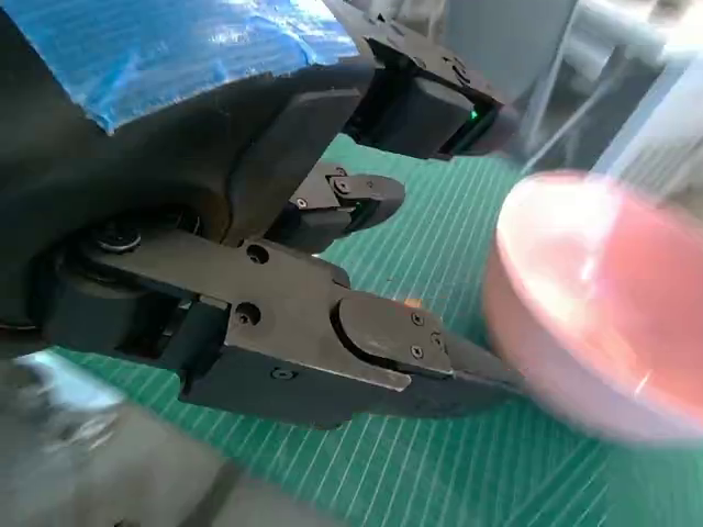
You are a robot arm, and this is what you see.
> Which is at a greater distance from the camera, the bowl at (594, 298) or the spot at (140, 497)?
bowl at (594, 298)
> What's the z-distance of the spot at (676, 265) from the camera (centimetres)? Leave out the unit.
31
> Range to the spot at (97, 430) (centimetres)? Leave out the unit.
23
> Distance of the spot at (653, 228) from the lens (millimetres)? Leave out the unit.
321
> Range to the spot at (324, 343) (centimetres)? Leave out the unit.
7
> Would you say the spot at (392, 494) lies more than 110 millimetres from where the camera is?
yes
